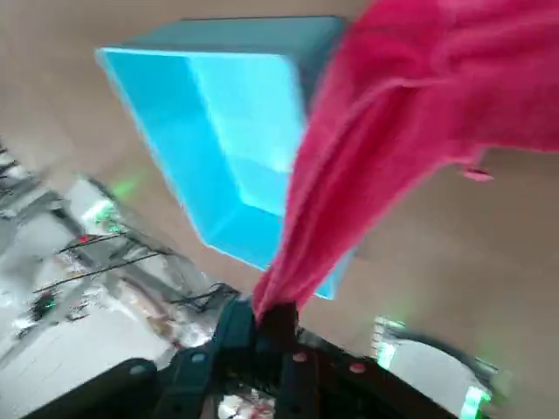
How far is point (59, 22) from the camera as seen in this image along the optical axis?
0.54m

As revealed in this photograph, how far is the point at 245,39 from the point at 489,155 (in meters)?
0.24

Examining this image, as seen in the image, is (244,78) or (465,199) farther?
(244,78)

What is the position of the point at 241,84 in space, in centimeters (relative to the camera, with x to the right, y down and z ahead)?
(-5.0, -15.7, 41.1)

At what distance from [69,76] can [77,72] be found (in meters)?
0.04

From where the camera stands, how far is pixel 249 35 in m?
0.29

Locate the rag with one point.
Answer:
[419,114]

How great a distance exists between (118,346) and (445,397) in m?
5.00

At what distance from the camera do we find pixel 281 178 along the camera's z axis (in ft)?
1.62

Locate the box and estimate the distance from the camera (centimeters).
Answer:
(149, 97), 40.6 centimeters

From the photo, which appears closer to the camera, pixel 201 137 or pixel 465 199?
pixel 465 199

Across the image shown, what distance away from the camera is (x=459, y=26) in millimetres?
229

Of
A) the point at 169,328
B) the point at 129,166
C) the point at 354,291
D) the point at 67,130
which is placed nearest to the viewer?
the point at 354,291

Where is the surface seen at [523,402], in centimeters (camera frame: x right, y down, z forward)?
(39.9, 31.4, 55.4)

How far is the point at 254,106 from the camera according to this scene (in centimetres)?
42.5

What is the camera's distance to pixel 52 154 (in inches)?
42.82

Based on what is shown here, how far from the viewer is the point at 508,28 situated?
219 mm

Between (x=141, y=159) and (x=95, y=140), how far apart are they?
6.93 inches

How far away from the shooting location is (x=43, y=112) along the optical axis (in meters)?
0.87
